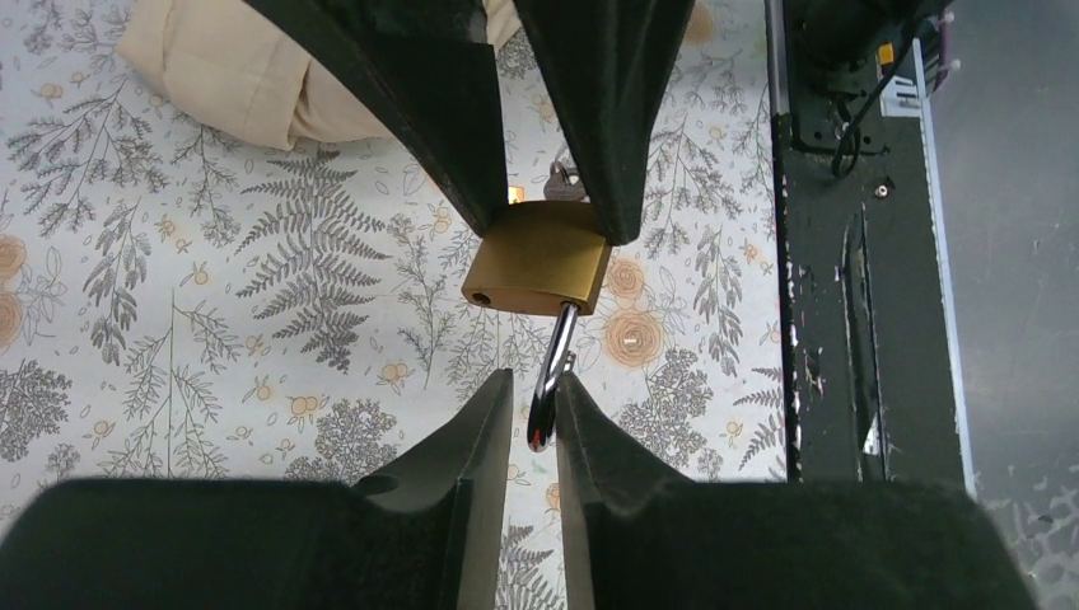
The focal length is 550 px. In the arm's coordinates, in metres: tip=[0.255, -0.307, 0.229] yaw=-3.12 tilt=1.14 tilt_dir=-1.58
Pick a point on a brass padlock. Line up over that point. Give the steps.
Brass padlock: at (541, 259)
Where the gripper would land: (512, 427)
Gap right in the image ≈ 0.001 m
Gap up in the image ≈ 0.029 m
Image right, in the arm's axes = (cos(yaw), sin(yaw)) = (cos(-3.12), sin(-3.12)) = (-1.000, -0.022)
Image up, in the arm's axes = (-sin(yaw), cos(yaw)) = (0.022, -1.000)
Move = gap right × image right + gap up × image up = 0.001 × (-1.000, -0.022) + 0.029 × (0.022, -1.000) = (0.000, -0.029) m
Target = tip + move = (0.255, -0.307) + (0.000, -0.029) = (0.255, -0.336) m
Distance to move = √(0.000² + (-0.029)²) = 0.029 m
Lined up already (within 0.02 m)? 0.029 ≥ 0.02, so no
